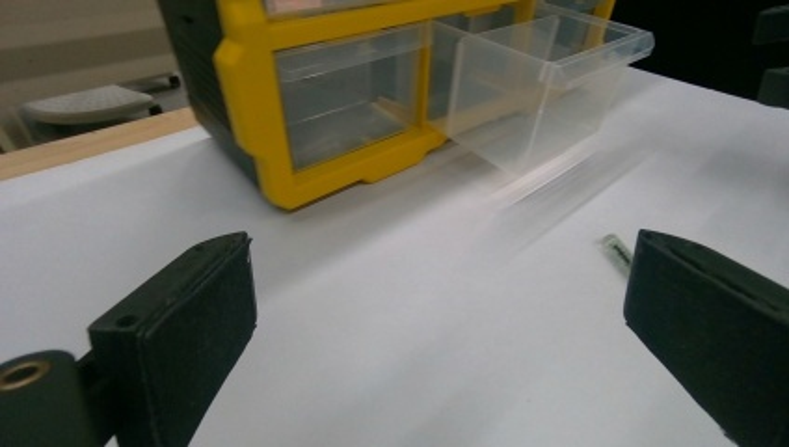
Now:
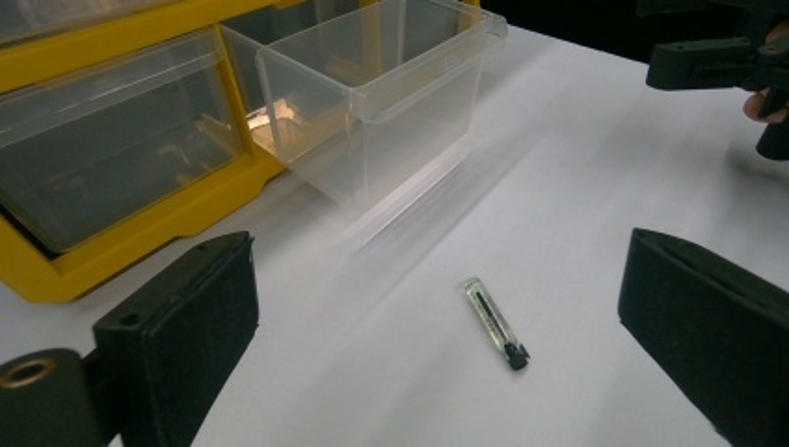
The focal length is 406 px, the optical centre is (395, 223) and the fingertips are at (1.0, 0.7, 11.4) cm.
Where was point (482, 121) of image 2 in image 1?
[605, 131]
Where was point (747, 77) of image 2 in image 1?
out of view
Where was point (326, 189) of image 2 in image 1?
[487, 157]
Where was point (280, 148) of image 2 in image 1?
[451, 121]
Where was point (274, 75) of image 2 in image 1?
[469, 59]
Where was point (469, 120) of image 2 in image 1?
[600, 123]
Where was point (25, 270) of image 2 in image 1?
[281, 175]
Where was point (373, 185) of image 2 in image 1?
[534, 152]
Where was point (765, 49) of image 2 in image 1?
out of view
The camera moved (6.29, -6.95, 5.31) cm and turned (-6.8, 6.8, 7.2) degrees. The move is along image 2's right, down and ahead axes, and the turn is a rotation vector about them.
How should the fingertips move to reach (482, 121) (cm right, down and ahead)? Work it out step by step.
Same point in image 1: (605, 131)
Lens distortion: small
With the camera's turn undone = (605, 131) rotated by (6.8, -6.8, -7.2) degrees = (538, 62)
Shift in y = 62 - 121 = -59 px
Pixels from centre = 62 - 223 = -161 px
Depth = (focal length × move down - pixels from centre × move ahead) / shift = (406 × (-6.95) - (-161) × 5.31) / (-59) = (-2821.7 - (-854.91)) / (-59) = -1966.79 / (-59) = 33.3 cm
Right of the camera = (x - centre x) × depth / focal length = (482 - 395) × 33.3 / 406 = 7.1 cm
Down from the camera = (y - centre y) × depth / focal length = (121 - 223) × 33.3 / 406 = -8.4 cm
From the fingertips = (right, down, depth) - fingertips = (7.1, -8.4, 33.3) - (1.0, 0.7, 11.4) = (6.1, -9.1, 21.9) cm
If I closed now, would that point be between the fingertips? no
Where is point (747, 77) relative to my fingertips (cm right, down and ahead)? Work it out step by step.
Same point in image 1: out of view, so can't triangulate
Depth by eye ≈ 20.1 cm
Right of the camera ≈ 17.6 cm
Down from the camera ≈ -7.3 cm
From the fingertips = (right, down, depth) - fingertips = (17.6, -7.3, 20.1) - (1.0, 0.7, 11.4) = (16.6, -8.0, 8.7) cm
If I closed now, would that point be between the fingertips? no
